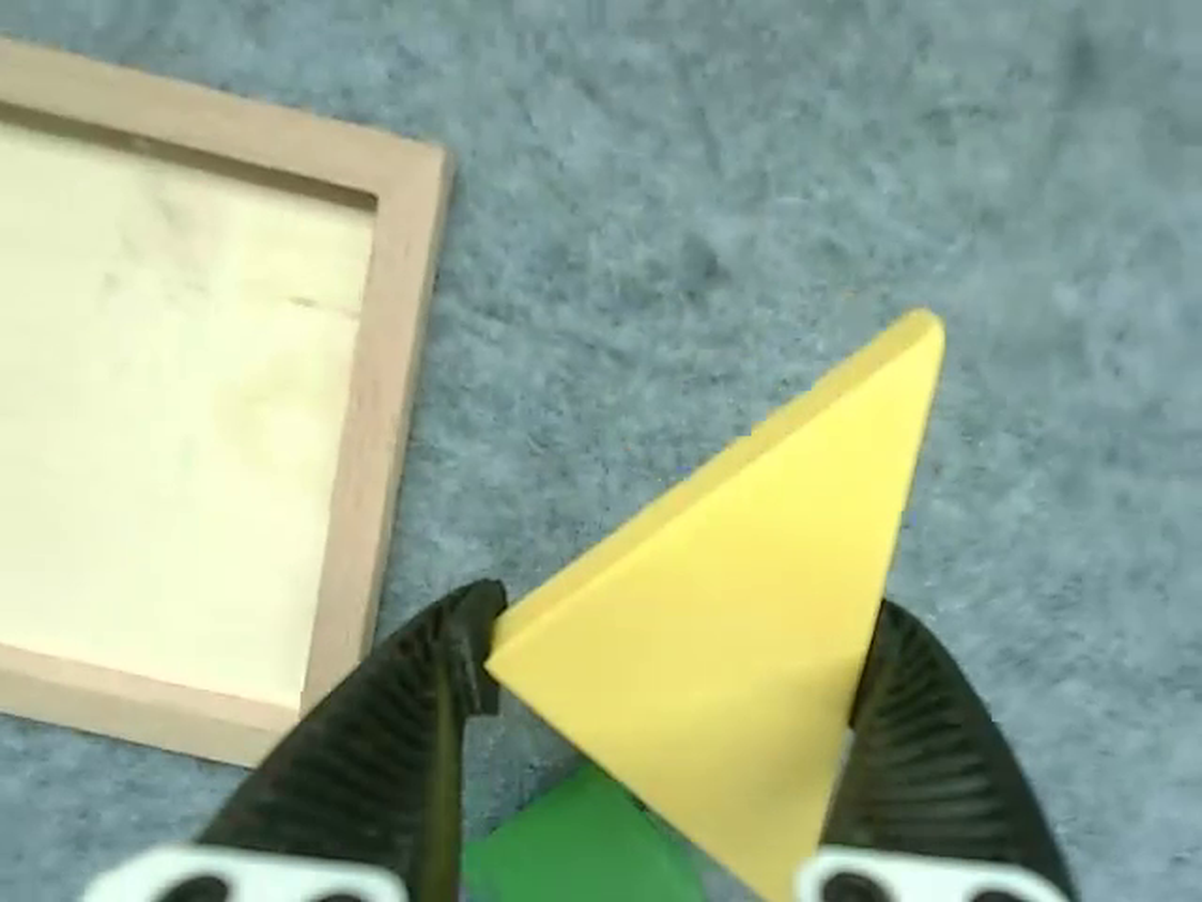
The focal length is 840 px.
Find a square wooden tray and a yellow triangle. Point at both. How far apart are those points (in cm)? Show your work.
Square wooden tray: at (218, 254), depth ≈ 14.6 cm
Yellow triangle: at (695, 649), depth ≈ 11.0 cm
Gap in the image plane ≈ 9.9 cm
Depth gap = 14.6 − 11.0 = 3.6 cm
Distance = √(gap in the image plane² + depth gap²) = √(9.9² + 3.6²) = 10.5 cm
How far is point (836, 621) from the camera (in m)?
0.11
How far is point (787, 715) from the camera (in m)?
0.11
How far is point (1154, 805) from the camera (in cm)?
17.2
